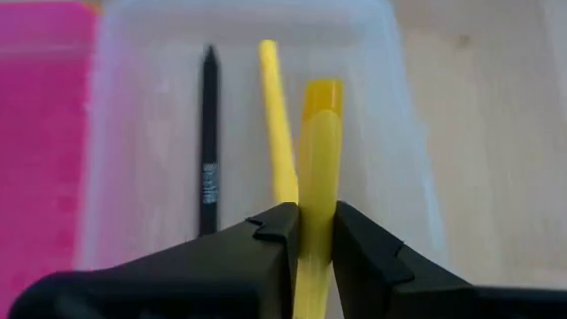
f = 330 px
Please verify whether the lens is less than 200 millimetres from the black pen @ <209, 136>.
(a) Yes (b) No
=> a
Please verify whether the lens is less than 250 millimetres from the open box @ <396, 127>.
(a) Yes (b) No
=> a
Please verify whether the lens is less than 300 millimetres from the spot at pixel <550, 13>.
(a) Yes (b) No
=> a
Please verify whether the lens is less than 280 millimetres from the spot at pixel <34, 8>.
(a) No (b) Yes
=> b
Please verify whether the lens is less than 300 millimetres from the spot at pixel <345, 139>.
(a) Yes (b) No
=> a
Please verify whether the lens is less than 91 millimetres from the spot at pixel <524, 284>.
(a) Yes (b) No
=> b
